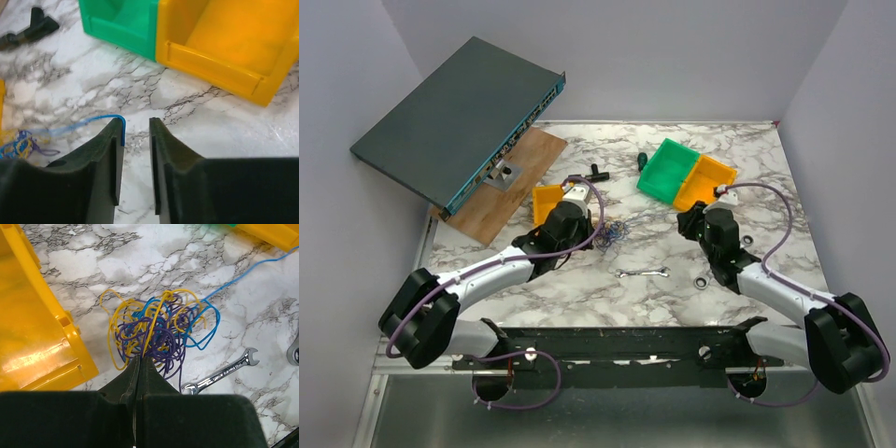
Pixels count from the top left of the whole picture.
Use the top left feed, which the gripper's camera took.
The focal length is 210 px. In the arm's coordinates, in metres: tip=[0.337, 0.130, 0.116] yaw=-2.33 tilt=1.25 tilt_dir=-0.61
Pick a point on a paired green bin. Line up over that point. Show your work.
Paired green bin: at (122, 1)
Where the gripper would land: (175, 141)
Gap right in the image ≈ -0.063 m
Gap up in the image ≈ 0.203 m
Image right, in the arm's axes = (cos(yaw), sin(yaw)) = (cos(-2.33), sin(-2.33)) = (-0.688, -0.725)
Image up, in the arm's axes = (-sin(yaw), cos(yaw)) = (0.725, -0.688)
Move = gap right * image right + gap up * image up = -0.063 * (-0.688, -0.725) + 0.203 * (0.725, -0.688) = (0.191, -0.094) m
Target = tip + move = (0.337, 0.130) + (0.191, -0.094) = (0.528, 0.036) m
Distance to move = sqrt(0.191^2 + (-0.094)^2) = 0.213 m
Already lined up (within 0.02 m)? 0.213 >= 0.02, so no
